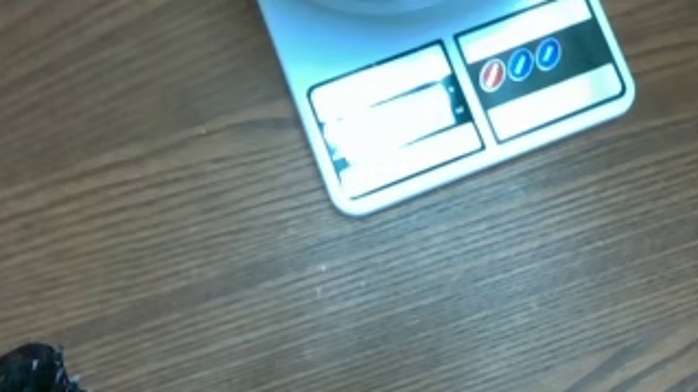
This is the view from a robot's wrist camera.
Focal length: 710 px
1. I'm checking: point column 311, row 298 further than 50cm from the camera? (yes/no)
no
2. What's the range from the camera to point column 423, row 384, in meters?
0.320m
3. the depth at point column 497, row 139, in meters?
0.322m
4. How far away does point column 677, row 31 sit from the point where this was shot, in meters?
0.340m
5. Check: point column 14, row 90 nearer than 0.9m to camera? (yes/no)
yes
